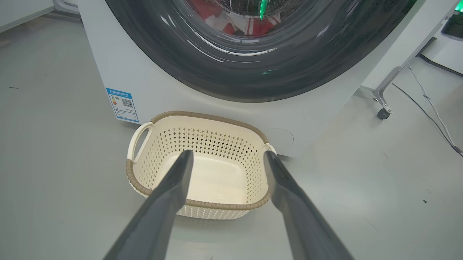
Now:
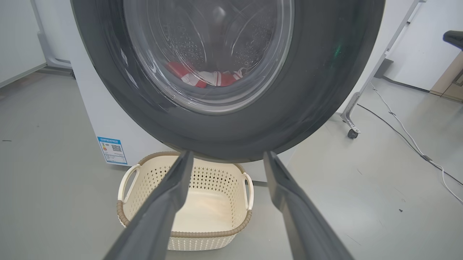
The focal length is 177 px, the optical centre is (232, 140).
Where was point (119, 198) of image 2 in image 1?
[129, 157]
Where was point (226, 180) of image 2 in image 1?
[244, 150]
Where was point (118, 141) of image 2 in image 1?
[129, 95]
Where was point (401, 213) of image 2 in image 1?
[423, 204]
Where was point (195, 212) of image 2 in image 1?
[208, 179]
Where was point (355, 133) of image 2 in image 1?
[387, 113]
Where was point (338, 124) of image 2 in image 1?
[368, 102]
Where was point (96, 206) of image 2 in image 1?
[105, 163]
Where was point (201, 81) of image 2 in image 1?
[230, 26]
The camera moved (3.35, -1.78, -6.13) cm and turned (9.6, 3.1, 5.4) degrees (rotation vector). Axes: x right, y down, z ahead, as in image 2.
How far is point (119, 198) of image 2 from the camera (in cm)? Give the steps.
Same point in image 1: (129, 157)
Lens distortion: small
With the camera's turn undone = (129, 157) rotated by (-9.6, -3.1, -5.4) degrees = (115, 200)
Shift in x = 115 − 119 = -4 px, too small to triangulate
Depth by eye ≈ 34.8 cm
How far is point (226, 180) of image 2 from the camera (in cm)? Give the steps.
Same point in image 1: (244, 150)
Lens distortion: small
With the camera's turn undone = (244, 150) rotated by (-9.6, -3.1, -5.4) degrees = (237, 179)
Shift in x = 237 − 226 = 11 px
Pixels from centre = 237 − 232 = 5 px
Depth = (focal length × move right − pixels from centre × move ahead) / shift = (177 × 3.35 − 5 × (-6.13)) / 11 = (592.95 − (-30.65)) / 11 = 623.6 / 11 = 56.7 cm
